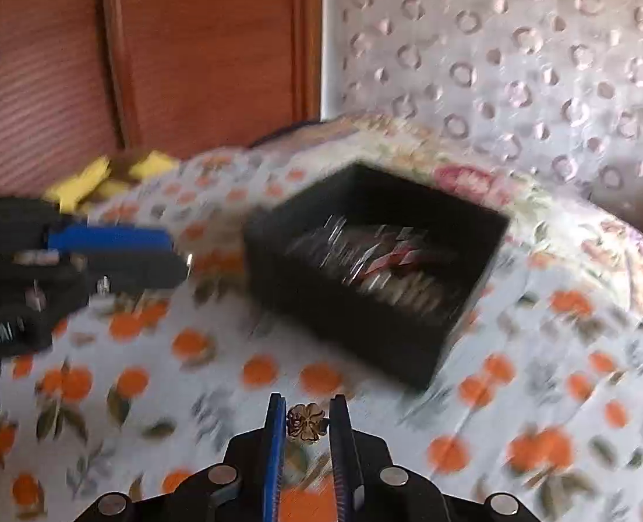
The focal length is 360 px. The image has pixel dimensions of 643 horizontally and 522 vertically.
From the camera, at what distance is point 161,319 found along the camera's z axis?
0.218 metres

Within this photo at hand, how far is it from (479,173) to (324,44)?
152.1cm

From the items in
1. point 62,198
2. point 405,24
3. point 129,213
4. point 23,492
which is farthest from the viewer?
point 405,24

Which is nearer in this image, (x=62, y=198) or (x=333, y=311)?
(x=333, y=311)

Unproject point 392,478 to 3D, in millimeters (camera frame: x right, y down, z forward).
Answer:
(17, 49, 71)

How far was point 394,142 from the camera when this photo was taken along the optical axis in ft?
4.000

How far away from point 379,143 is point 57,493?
124.1 cm

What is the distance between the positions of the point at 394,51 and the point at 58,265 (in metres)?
2.207

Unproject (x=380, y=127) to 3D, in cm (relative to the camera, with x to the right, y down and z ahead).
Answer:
(22.4, -52.0, 130.3)

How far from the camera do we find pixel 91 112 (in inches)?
27.31

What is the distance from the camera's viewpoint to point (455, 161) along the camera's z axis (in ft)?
3.838

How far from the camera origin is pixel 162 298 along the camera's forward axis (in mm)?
233

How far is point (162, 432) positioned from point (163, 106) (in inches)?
36.01

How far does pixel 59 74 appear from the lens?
57.5 centimetres

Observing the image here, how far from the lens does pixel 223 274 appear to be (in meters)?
0.253

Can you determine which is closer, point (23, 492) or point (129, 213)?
point (23, 492)

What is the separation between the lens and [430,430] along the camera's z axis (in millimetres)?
160

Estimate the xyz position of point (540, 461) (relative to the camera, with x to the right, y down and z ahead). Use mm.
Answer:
(118, 99, 141)

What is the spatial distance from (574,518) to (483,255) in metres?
0.178

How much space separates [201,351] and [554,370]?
0.221 meters

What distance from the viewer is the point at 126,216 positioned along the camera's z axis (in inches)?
12.87

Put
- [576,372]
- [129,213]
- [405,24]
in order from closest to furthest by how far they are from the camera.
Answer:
1. [576,372]
2. [129,213]
3. [405,24]

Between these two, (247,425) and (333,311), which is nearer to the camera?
(247,425)
